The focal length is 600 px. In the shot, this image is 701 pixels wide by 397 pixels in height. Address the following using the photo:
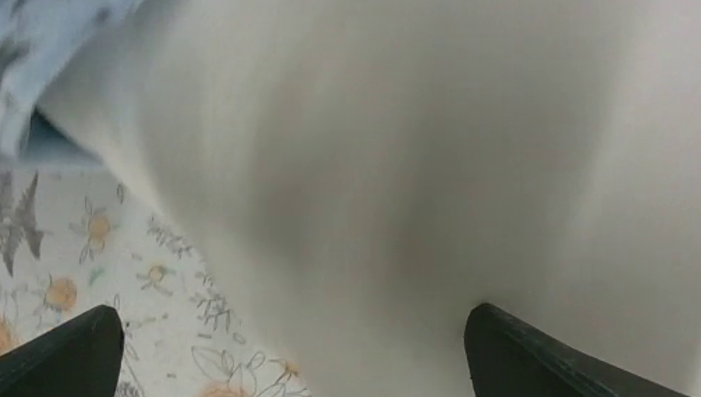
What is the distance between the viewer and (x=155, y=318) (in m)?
0.312

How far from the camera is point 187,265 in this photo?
314mm

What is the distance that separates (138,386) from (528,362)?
255 mm

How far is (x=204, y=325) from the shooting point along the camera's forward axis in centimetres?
30.9

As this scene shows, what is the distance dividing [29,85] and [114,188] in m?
0.199

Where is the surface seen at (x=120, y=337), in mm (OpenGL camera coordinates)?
(-58, -35, -145)

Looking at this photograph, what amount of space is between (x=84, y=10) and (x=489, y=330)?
0.113 m

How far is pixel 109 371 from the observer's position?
13.4 centimetres

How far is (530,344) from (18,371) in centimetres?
9.1

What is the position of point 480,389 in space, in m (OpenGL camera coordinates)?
(0.030, -0.045, -0.141)

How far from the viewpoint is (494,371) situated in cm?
13.1

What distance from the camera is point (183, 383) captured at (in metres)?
0.307

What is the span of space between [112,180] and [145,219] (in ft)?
0.097

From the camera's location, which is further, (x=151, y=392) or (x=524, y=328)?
(x=151, y=392)

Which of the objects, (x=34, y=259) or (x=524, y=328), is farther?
(x=34, y=259)

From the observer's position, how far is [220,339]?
307 millimetres

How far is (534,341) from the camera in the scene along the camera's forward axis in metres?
0.116

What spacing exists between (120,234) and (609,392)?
280mm

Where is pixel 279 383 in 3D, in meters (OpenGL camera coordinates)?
(-0.037, -0.096, -0.302)

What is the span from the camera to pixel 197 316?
12.20 inches

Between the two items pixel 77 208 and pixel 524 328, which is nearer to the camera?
pixel 524 328
